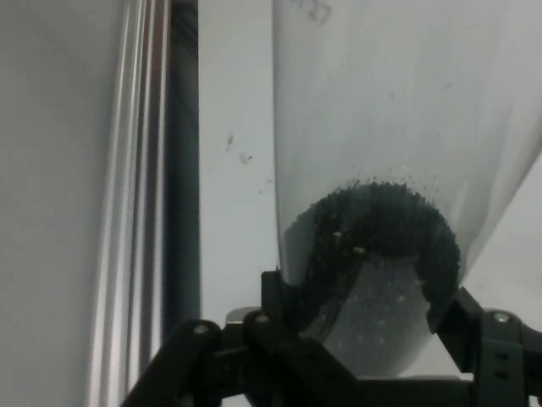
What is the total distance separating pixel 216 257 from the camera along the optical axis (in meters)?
0.463

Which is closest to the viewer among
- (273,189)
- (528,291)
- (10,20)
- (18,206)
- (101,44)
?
(528,291)

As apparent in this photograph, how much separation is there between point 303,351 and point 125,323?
0.462 m

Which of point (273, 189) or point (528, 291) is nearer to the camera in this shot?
point (528, 291)

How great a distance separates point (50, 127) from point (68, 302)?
0.222 m

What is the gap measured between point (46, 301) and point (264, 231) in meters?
0.260

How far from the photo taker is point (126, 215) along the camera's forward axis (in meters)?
0.629

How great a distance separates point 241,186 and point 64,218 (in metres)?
0.249

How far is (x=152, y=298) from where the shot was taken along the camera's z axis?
55.0 cm

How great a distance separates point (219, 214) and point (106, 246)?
0.657ft

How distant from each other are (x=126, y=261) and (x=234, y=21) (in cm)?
30.9

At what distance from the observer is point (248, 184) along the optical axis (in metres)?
0.478

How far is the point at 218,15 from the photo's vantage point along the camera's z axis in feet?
2.108

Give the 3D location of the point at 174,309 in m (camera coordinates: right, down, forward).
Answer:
(-0.105, 0.117, 0.559)

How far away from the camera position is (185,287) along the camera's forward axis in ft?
1.929

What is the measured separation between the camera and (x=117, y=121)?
735 millimetres

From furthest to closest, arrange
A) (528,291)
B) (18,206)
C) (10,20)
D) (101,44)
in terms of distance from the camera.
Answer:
(101,44) > (10,20) > (18,206) > (528,291)

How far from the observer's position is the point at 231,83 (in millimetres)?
564

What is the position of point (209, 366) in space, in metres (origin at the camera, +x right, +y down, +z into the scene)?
(-0.015, 0.040, 0.125)

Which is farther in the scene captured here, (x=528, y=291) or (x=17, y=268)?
(x=17, y=268)

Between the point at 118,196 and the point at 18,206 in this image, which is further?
the point at 118,196

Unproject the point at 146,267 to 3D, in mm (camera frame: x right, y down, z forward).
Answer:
(-141, 73, 577)

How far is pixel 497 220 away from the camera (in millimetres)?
335
